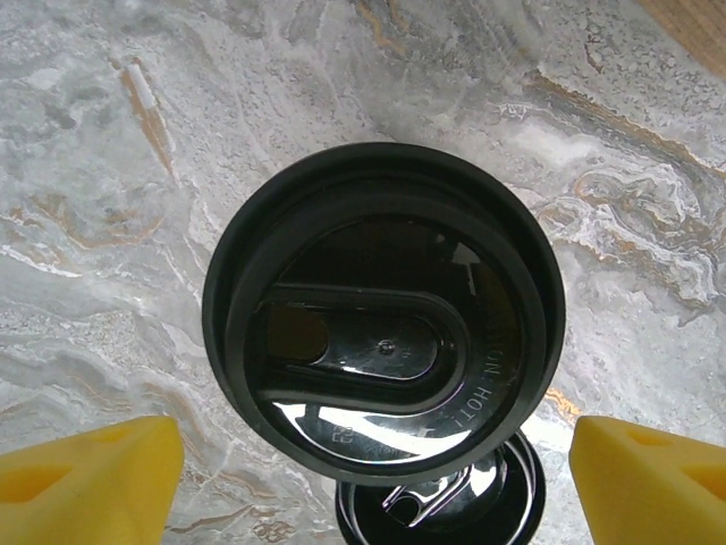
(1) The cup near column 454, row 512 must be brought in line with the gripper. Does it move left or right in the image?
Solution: Left.
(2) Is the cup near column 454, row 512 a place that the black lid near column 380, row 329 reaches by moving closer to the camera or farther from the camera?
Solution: Farther.
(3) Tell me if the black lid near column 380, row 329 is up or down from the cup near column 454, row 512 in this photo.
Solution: Up.
